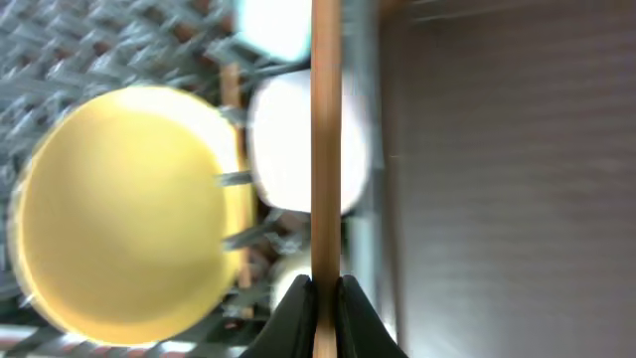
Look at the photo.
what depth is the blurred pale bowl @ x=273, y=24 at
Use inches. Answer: Somewhere near 8.7 in.
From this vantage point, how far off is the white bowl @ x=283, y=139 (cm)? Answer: It's 22.2 cm away.
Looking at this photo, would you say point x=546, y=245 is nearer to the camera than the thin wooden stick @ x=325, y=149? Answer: No
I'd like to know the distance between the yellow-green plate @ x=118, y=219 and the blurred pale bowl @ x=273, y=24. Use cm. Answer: Best guess: 17.1 cm.
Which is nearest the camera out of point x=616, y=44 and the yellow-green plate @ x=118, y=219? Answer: It looks like the yellow-green plate @ x=118, y=219 is nearer.
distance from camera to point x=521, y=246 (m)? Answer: Around 0.291 m.
